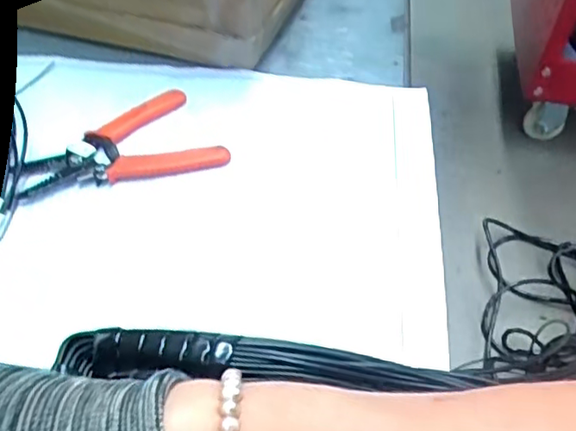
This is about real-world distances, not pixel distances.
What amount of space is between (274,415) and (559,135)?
118.9cm

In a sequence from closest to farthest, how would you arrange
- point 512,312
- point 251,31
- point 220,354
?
point 220,354 → point 251,31 → point 512,312

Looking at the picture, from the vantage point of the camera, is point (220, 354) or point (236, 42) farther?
point (236, 42)

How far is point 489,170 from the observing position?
114.8cm

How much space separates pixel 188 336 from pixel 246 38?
293 millimetres

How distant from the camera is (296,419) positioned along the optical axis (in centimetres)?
19.8

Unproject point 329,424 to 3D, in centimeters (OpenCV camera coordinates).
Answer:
(1.4, 7.0, 20.0)

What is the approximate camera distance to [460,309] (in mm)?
932

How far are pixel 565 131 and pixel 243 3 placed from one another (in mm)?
944

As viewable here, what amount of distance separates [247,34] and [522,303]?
0.641 m

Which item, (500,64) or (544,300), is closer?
(544,300)

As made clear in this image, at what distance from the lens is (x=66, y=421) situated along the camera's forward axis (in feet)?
0.623

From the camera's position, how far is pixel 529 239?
1009 mm

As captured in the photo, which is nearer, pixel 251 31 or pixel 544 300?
pixel 251 31

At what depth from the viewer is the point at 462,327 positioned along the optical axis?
91.9 centimetres

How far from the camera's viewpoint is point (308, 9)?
0.631m

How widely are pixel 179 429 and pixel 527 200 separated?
108.0 centimetres

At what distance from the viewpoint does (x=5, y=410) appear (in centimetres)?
18.9

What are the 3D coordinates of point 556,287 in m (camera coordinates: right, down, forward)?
(0.410, 0.110, 0.909)

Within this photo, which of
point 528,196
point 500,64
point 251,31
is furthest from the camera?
point 500,64

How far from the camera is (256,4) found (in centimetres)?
50.1

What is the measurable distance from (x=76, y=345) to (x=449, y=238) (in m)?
0.765

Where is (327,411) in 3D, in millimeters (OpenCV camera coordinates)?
(13, 67, 205)
